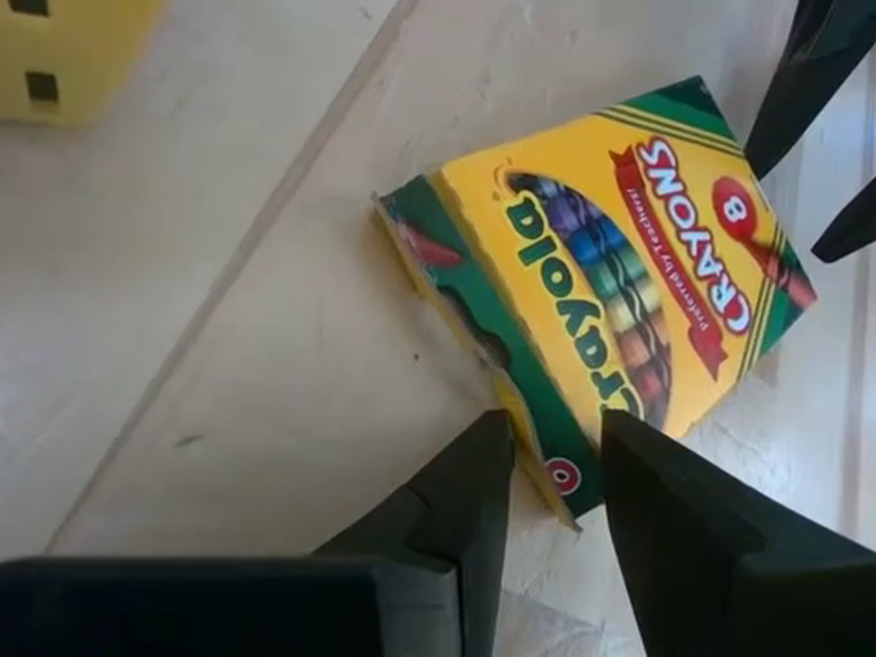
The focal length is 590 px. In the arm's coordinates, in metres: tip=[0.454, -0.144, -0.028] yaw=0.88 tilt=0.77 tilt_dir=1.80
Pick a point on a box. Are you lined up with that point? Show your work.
Box: at (592, 243)
Spot straight below the gripper: (558, 437)
Error right in the image ≈ 0.003 m
Error up in the image ≈ 0.036 m
Image right, in the arm's axes = (cos(yaw), sin(yaw)) = (cos(0.88), sin(0.88)) = (0.637, 0.771)
Image up, in the arm's axes = (-sin(yaw), cos(yaw)) = (-0.771, 0.637)
Move = error right × image right + error up × image up = 0.003 × (0.637, 0.771) + 0.036 × (-0.771, 0.637) = (-0.026, 0.025) m
Goal = tip + move = (0.454, -0.144) + (-0.026, 0.025) = (0.428, -0.119) m
Distance to move = √((-0.026)² + 0.025²) = 0.036 m
Lined up (within 0.02 m)? 0.036 ≥ 0.02, so no
